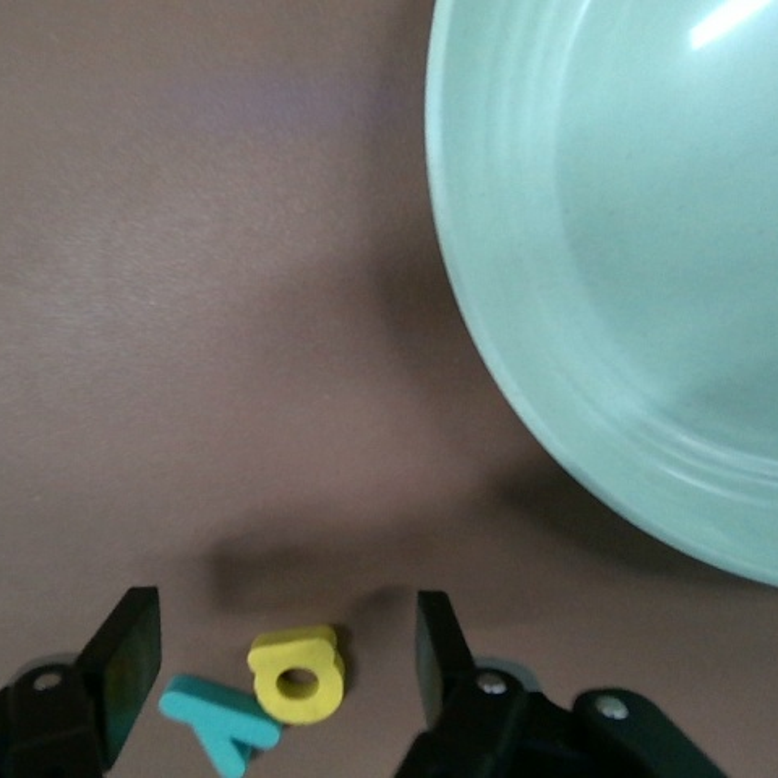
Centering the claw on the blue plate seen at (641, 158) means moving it eight centimetres right and eleven centimetres up.
